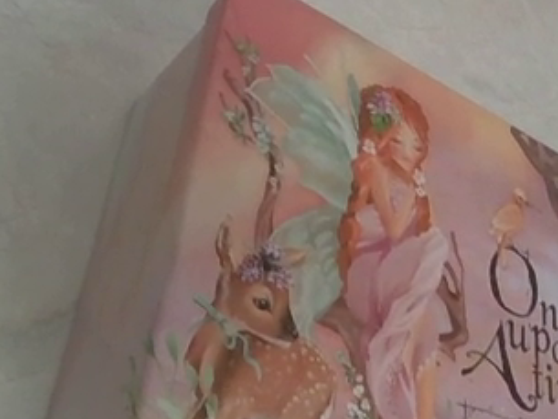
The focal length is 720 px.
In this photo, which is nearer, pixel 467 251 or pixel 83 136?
pixel 467 251

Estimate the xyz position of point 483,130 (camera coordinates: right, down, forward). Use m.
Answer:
(0.081, -0.031, 0.282)

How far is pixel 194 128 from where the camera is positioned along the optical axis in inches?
8.14

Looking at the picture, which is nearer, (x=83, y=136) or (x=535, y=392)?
(x=535, y=392)

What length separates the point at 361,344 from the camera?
0.213 metres

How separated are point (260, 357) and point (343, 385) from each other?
0.029 metres

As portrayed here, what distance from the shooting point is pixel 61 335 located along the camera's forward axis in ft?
0.826

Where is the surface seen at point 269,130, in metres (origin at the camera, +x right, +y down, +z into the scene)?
(-0.003, -0.024, 0.220)

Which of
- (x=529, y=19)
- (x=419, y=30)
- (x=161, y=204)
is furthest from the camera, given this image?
(x=529, y=19)

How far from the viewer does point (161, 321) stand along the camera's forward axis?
0.180 m

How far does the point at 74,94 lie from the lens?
28.6 centimetres

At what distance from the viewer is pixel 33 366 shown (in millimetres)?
243

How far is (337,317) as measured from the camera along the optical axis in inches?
8.32

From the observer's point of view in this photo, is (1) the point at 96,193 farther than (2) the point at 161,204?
Yes

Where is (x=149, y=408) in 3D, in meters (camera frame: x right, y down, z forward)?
(-0.031, 0.047, 0.170)

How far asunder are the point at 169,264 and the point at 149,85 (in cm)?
13.9

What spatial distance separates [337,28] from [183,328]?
0.414 ft

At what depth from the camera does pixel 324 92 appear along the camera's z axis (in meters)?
0.239

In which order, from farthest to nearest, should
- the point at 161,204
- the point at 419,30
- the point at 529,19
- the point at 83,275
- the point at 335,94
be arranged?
the point at 529,19
the point at 419,30
the point at 83,275
the point at 335,94
the point at 161,204

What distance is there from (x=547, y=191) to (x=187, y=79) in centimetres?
15.7

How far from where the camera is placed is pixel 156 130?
0.240 m

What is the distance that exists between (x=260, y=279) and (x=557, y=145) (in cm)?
33.1

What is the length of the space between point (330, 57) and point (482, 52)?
0.239 m
